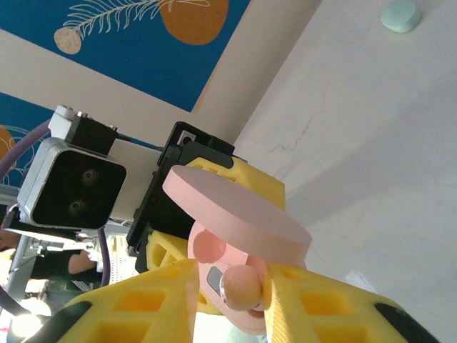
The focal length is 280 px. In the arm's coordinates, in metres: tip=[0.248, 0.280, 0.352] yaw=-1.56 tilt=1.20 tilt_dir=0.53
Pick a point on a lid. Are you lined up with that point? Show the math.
Lid: pixel (236, 207)
Spot straight below the gripper: (231, 272)
Gap right in the image: about 0.014 m
Gap up in the image: about 0.017 m
Image right, in the arm's axes = (cos(yaw), sin(yaw)) = (cos(-1.56), sin(-1.56)) = (0.011, -1.000)
Image up, in the arm's axes = (-sin(yaw), cos(yaw)) = (1.000, 0.011)
Move = gap right * image right + gap up * image up = 0.014 * (0.011, -1.000) + 0.017 * (1.000, 0.011) = (0.017, -0.014) m
New position = tip + move = (0.248, 0.280) + (0.017, -0.014) = (0.265, 0.266) m
Length of the move = sqrt(0.017^2 + (-0.014)^2) = 0.022 m
Lined up (within 0.02 m)? 0.022 >= 0.02, so no
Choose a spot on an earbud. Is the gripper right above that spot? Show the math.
Earbud: pixel (243, 289)
Spot straight below the gripper: (231, 272)
Gap right in the image: about 0.004 m
Gap up in the image: about -0.006 m
Image right, in the arm's axes = (cos(yaw), sin(yaw)) = (cos(-1.56), sin(-1.56)) = (0.011, -1.000)
Image up, in the arm's axes = (-sin(yaw), cos(yaw)) = (1.000, 0.011)
Move = gap right * image right + gap up * image up = 0.004 * (0.011, -1.000) + (-0.006) * (1.000, 0.011) = (-0.006, -0.004) m
New position = tip + move = (0.248, 0.280) + (-0.006, -0.004) = (0.242, 0.276) m
Length of the move = sqrt((-0.006)^2 + (-0.004)^2) = 0.007 m
Lined up (within 0.02 m)? 0.007 < 0.02, so yes
